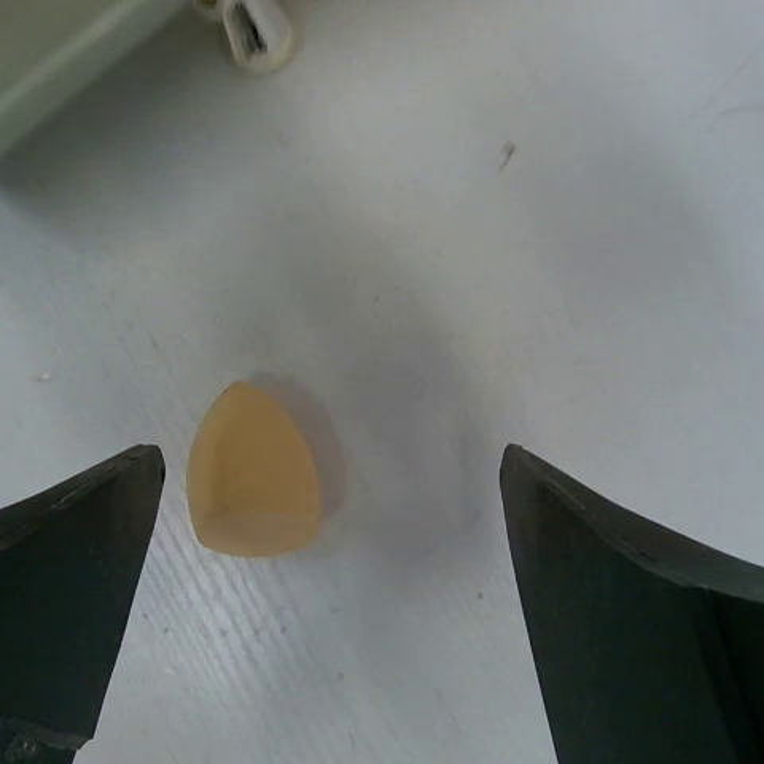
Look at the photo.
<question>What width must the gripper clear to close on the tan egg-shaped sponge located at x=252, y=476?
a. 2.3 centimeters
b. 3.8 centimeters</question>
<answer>b</answer>
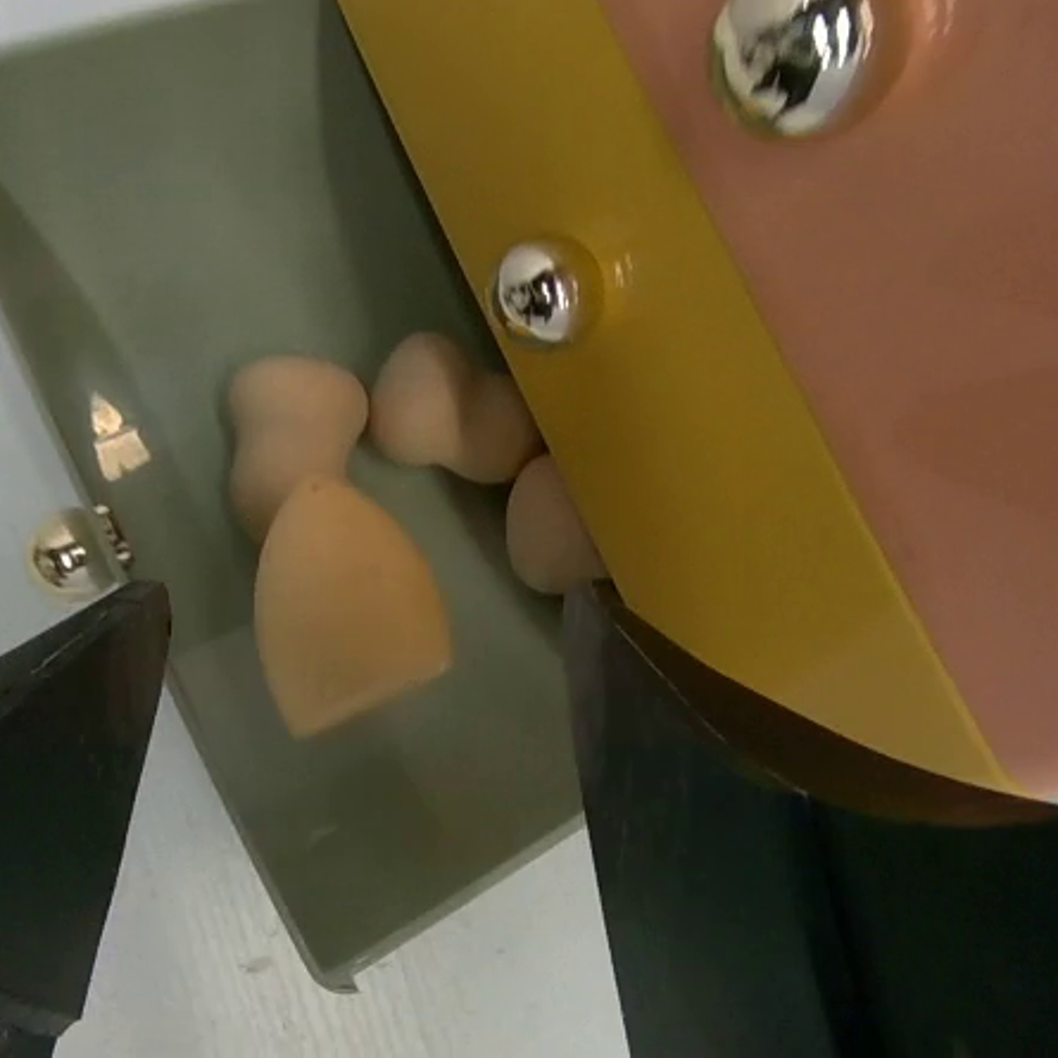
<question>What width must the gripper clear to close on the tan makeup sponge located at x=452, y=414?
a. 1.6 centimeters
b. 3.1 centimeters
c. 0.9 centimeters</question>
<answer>b</answer>
